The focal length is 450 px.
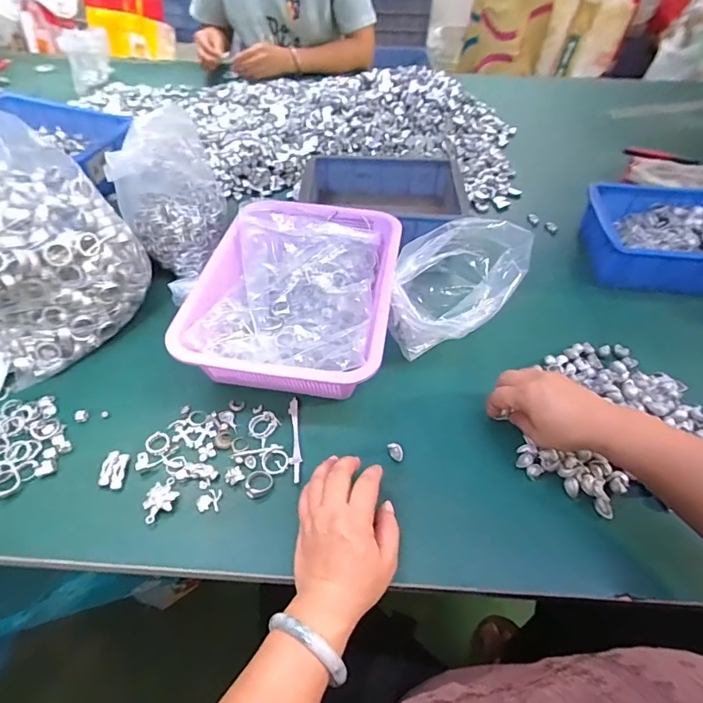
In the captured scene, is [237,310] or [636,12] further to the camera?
[636,12]

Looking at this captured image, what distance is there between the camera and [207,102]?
0.957 metres

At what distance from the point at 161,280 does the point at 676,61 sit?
180.9 cm

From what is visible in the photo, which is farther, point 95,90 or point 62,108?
point 95,90

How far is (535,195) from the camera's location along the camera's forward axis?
126.2cm

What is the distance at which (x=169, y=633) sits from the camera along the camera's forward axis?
3.187 ft

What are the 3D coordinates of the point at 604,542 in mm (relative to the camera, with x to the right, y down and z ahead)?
(238, 180, 424)

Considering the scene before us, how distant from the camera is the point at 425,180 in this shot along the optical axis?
749 millimetres

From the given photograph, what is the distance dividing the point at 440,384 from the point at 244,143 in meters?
0.577

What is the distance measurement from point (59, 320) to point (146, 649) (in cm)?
80.6

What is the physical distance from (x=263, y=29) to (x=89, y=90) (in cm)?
43.8

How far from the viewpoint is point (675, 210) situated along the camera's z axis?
0.641 m

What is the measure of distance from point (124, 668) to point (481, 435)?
0.939 meters

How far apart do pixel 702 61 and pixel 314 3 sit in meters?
1.195

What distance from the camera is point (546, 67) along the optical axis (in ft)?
6.044

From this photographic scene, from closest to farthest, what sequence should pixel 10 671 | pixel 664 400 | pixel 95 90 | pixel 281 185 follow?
1. pixel 664 400
2. pixel 281 185
3. pixel 10 671
4. pixel 95 90

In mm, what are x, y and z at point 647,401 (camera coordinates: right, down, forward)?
(311, 53, 473)

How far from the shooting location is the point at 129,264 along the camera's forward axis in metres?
0.533

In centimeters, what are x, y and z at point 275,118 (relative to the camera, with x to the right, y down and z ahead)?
(-14.5, -44.4, 85.6)

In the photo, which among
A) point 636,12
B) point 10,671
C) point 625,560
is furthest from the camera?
point 636,12

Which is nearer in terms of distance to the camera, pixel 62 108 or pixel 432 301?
pixel 432 301

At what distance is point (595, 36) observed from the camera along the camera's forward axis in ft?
5.301

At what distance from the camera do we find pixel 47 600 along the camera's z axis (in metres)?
0.525
